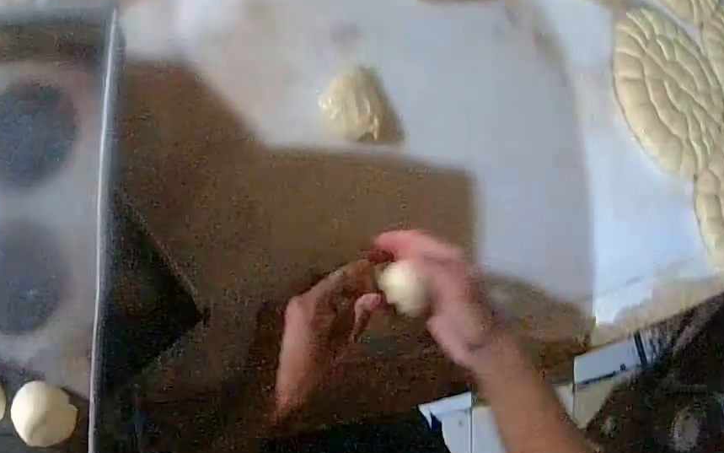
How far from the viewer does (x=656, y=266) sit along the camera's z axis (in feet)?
2.14

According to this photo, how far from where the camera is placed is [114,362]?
38.8 cm

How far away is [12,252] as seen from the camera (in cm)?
32.2

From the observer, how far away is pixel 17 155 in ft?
1.09

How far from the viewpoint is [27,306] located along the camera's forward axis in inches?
12.54

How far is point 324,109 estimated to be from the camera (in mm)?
549

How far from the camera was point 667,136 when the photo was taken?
677 mm
